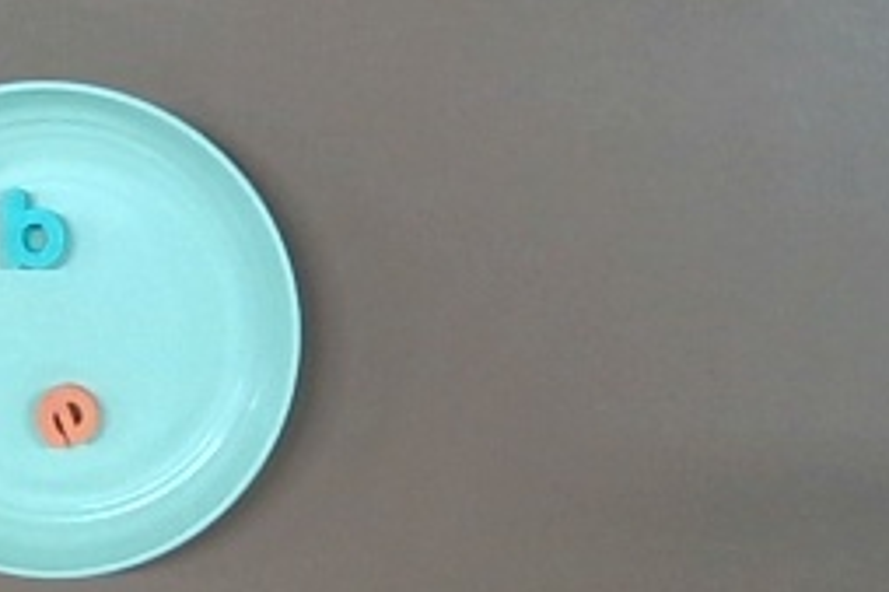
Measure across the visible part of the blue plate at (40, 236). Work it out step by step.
Actual size ≈ 19.9 cm
Edge pixels: (50, 82), (50, 576)
Size in pixels = 576 - 82 = 494 px
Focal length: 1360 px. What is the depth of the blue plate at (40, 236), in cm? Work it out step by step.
Distance = focal length · actual size / size in pixels = 1360 · 19.9 / 494 = 54.8 cm
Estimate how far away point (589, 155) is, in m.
0.55
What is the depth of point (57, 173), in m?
0.54
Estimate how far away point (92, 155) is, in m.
0.54
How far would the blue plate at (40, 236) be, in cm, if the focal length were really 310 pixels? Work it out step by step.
Distance = focal length · actual size / size in pixels = 310 · 19.9 / 494 = 12.5 cm
